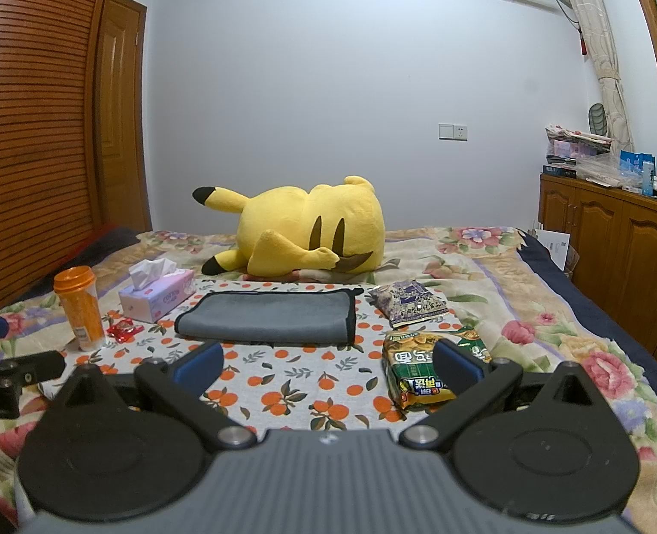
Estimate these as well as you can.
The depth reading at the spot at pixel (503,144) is 158 centimetres.
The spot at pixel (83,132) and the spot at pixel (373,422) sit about 123 centimetres from each other.
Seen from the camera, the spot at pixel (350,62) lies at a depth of 155 centimetres.
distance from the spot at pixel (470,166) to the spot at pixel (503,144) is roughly 26 centimetres
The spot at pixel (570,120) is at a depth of 142 centimetres.
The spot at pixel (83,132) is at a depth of 80 centimetres.
